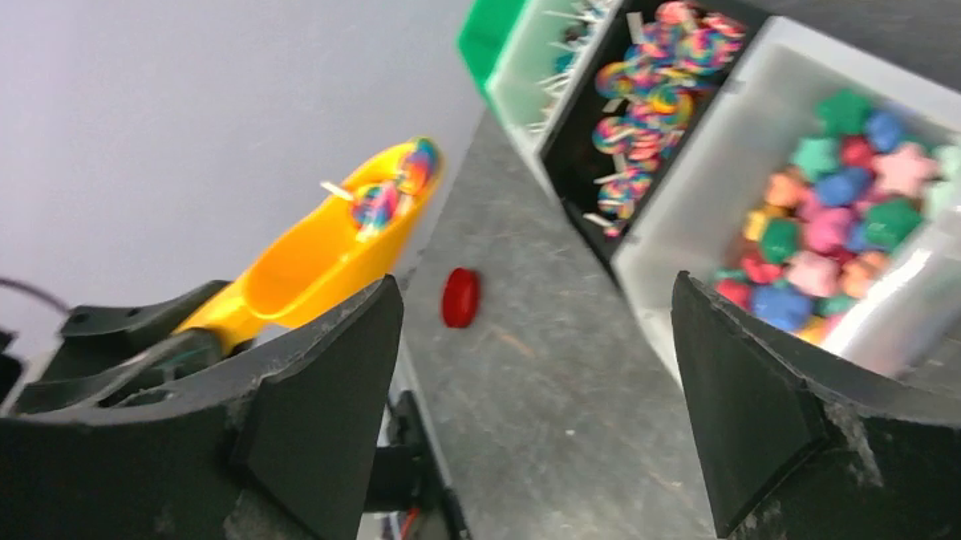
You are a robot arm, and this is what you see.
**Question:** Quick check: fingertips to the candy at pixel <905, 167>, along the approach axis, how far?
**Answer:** approximately 3 in

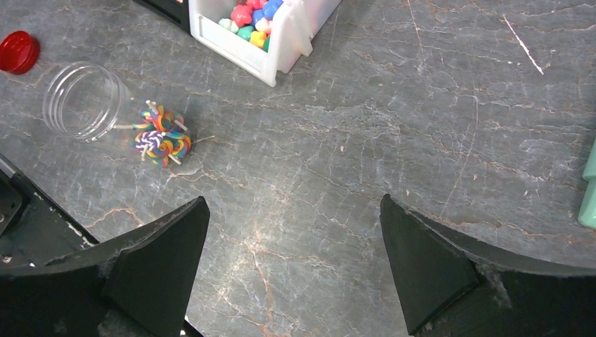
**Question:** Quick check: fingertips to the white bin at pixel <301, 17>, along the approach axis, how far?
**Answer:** approximately 8 in

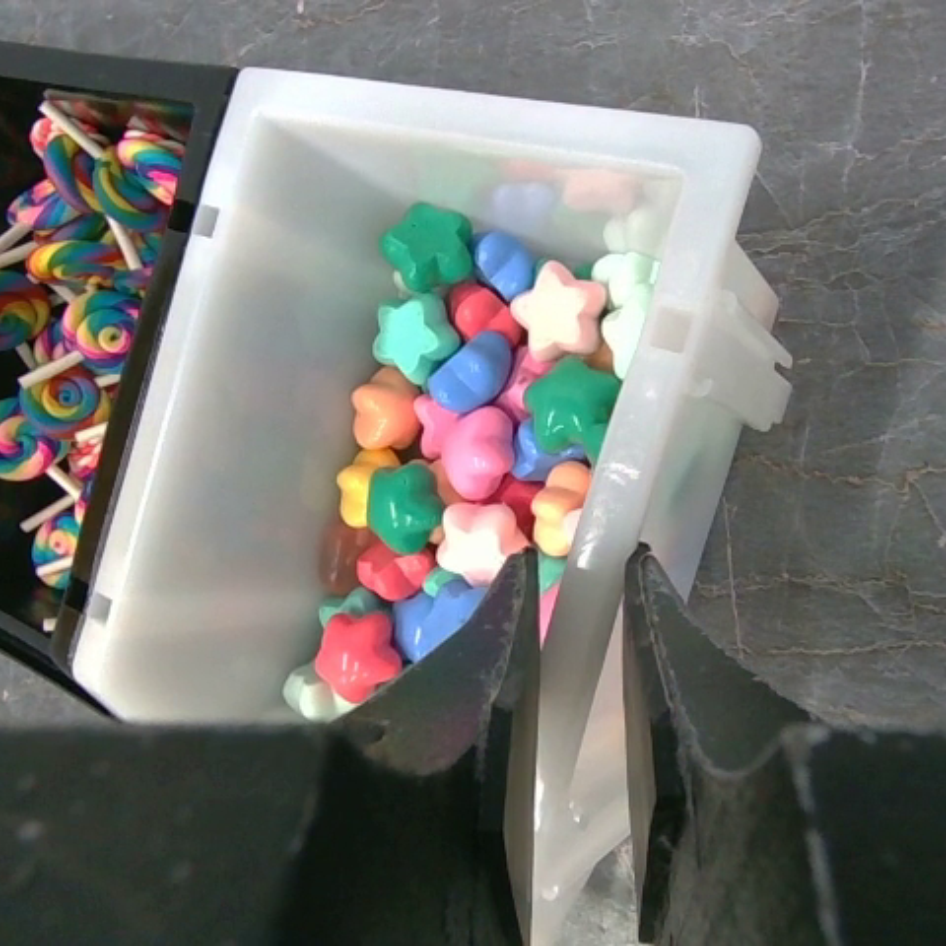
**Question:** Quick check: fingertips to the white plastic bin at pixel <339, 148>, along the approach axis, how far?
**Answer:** approximately 4 in

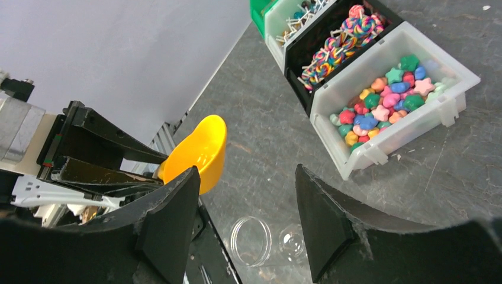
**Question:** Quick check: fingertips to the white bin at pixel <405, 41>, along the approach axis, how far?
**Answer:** approximately 9 in

